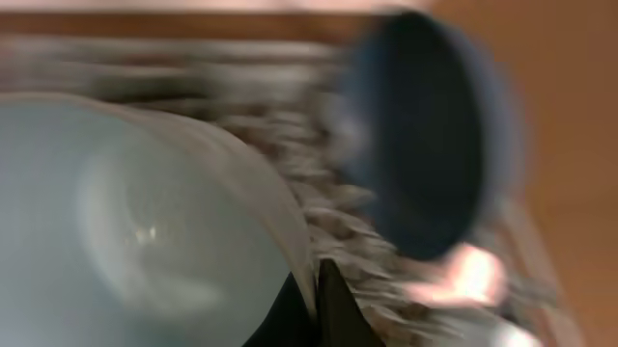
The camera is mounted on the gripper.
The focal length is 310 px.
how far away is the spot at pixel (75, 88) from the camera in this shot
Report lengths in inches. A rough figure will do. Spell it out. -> thirteen inches
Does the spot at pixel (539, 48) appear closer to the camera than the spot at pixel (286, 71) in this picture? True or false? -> false
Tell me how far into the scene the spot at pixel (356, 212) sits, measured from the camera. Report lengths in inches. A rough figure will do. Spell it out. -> fifteen inches
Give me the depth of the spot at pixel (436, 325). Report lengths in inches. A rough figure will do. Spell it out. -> fourteen inches
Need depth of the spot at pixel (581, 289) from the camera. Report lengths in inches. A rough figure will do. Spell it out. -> sixteen inches
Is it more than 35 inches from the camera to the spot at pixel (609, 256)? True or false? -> false
